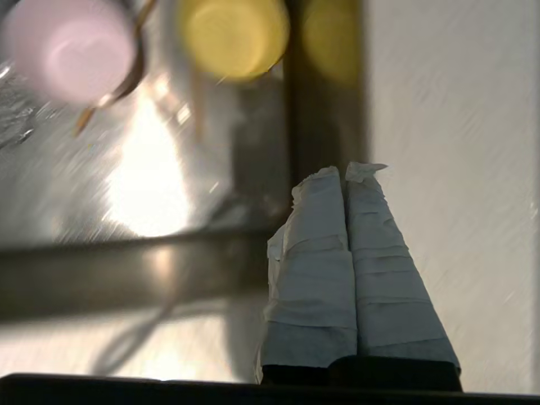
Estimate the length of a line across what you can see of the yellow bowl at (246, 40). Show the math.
Physical size ≈ 12.8 cm
Edge pixels: (181, 40), (287, 40)
Apparent size = 287 - 181 = 106 px
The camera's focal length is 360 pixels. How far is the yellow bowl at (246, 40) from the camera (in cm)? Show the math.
Depth = focal length · physical size / apparent size = 360 · 12.8 / 106 = 43.5 cm
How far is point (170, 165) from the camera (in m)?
0.44
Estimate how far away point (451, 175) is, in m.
0.30
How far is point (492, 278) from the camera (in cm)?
31.5
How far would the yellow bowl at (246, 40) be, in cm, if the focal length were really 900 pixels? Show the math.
Depth = focal length · physical size / apparent size = 900 · 12.8 / 106 = 108.7 cm
